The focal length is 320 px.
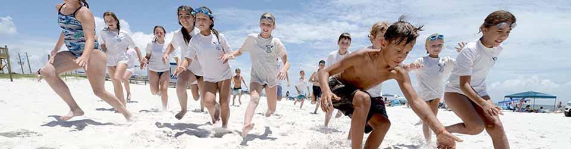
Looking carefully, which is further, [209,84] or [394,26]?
[209,84]

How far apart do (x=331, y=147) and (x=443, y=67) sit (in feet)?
7.04

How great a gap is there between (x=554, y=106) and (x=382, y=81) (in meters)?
27.7

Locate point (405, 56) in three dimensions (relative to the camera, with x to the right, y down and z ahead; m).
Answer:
(0.93, -0.14, 2.50)

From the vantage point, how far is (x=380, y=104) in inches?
118

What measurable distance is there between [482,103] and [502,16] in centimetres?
85

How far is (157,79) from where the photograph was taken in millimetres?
6090

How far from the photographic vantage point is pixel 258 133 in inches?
173

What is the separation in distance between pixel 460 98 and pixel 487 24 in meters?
0.77

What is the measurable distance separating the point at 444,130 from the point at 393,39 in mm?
793

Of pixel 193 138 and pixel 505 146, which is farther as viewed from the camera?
pixel 193 138

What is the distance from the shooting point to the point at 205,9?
13.7 feet

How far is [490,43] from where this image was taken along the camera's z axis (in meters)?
3.16

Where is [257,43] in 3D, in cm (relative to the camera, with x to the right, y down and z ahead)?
(-39, -43, 446)

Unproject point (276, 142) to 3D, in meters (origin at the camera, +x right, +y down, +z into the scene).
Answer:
(-0.11, 0.82, 3.84)

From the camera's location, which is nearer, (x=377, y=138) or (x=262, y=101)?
(x=377, y=138)

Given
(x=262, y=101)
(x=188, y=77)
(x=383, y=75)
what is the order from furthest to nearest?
(x=262, y=101)
(x=188, y=77)
(x=383, y=75)

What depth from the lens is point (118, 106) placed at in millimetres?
4141

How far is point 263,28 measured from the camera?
172 inches

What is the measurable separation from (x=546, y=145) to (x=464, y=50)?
2.65 meters

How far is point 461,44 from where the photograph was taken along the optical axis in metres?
4.06

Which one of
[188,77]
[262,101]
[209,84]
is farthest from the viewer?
[262,101]

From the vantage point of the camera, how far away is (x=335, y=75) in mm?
3123
